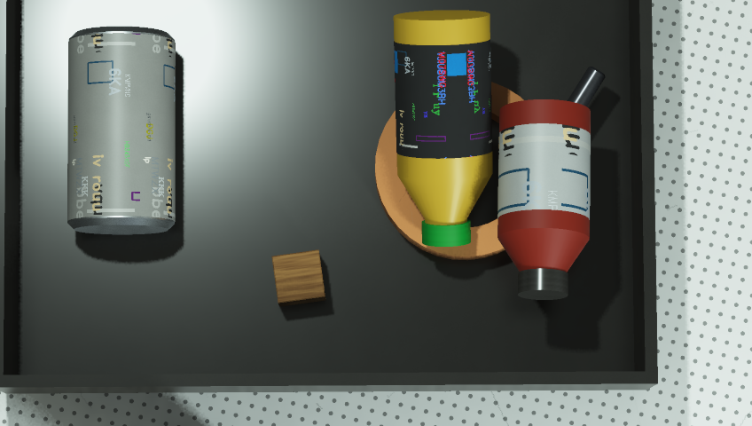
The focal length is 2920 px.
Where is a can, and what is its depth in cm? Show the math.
Pixel: (121, 130)
Endpoints: (121, 26), (121, 233)
Apparent size = 233 - 26 = 207 px
True size ≈ 12.8 cm
Distance = focal length × true size / apparent size = 2920 × 12.8 / 207 = 180.6 cm
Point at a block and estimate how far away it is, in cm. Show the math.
Pixel: (298, 278)
Endpoints: (295, 253), (302, 302)
Apparent size = √((302 - 295)² + (302 - 253)²) = 49 px
True size ≈ 3.1 cm
Distance = focal length × true size / apparent size = 2920 × 3.1 / 49 = 184.7 cm
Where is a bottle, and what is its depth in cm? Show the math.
Pixel: (443, 117)
Endpoints: (441, 10), (446, 246)
Apparent size = √((446 - 441)² + (246 - 10)²) = 236 px
True size ≈ 14.3 cm
Distance = focal length × true size / apparent size = 2920 × 14.3 / 236 = 176.9 cm
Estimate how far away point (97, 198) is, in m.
1.769
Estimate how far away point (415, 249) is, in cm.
183.0
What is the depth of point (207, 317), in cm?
182.5
